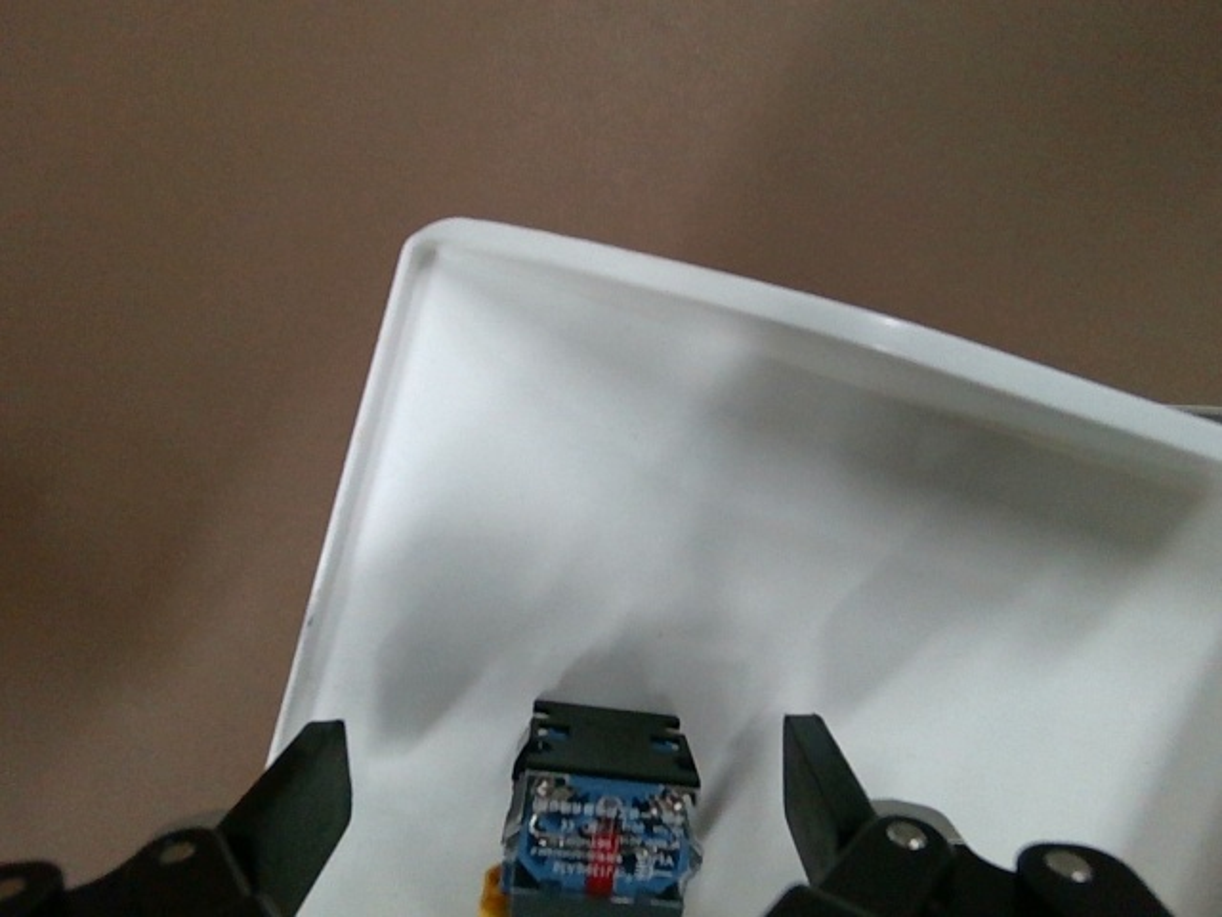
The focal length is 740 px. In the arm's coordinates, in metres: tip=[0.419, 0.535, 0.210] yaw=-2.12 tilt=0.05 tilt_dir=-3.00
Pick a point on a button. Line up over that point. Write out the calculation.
Button: at (602, 812)
Going straight down, the gripper lands at: (567, 729)
Error right in the picture ≈ 0.008 m
Error up in the picture ≈ -0.011 m
Picture right, in the arm's axes = (cos(yaw), sin(yaw)) = (cos(-2.12), sin(-2.12)) = (-0.522, -0.853)
Picture up, in the arm's axes = (-sin(yaw), cos(yaw)) = (0.853, -0.522)
Move = error right × picture right + error up × picture up = 0.008 × (-0.522, -0.853) + (-0.011) × (0.853, -0.522) = (-0.014, -0.001) m
Target = tip + move = (0.419, 0.535) + (-0.014, -0.001) = (0.405, 0.534) m
Length of the move = √((-0.014)² + (-0.001)²) = 0.014 m
Lined up to begin with (within 0.02 m)? 0.014 < 0.02, so yes
